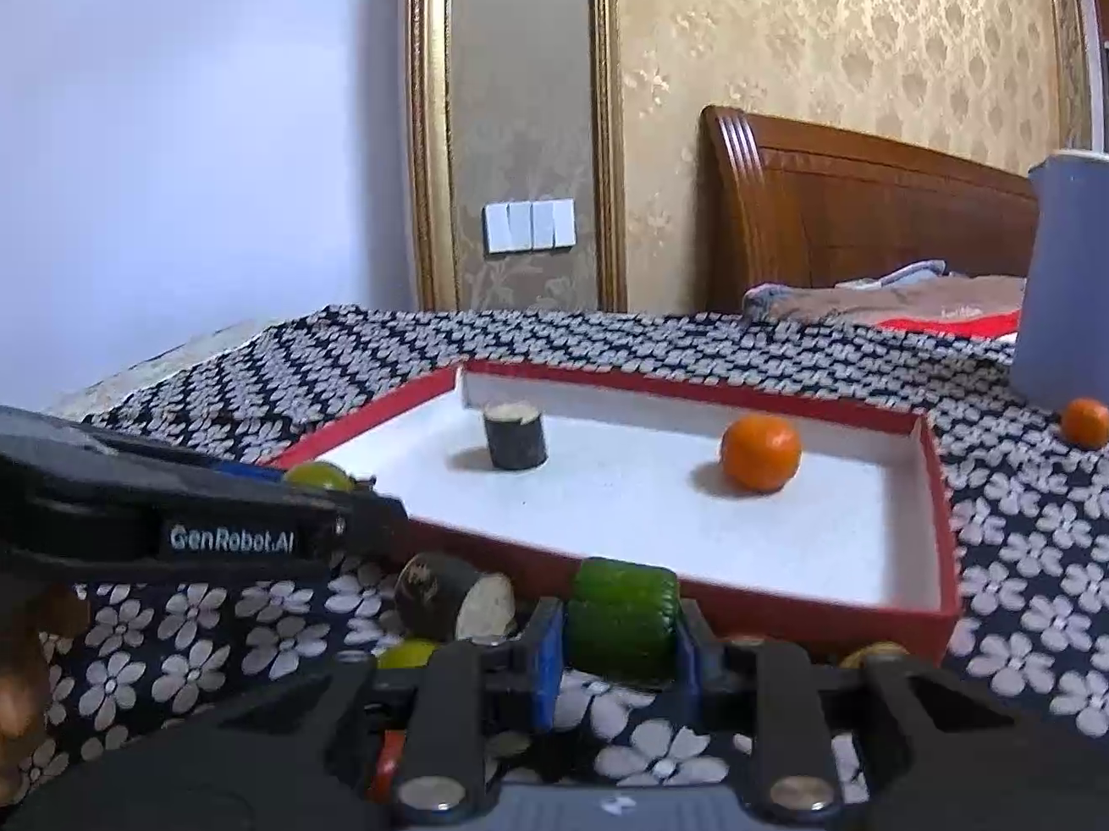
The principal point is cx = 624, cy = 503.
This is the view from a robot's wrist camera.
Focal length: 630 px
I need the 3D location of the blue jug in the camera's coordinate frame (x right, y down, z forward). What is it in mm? (406, -143, 402)
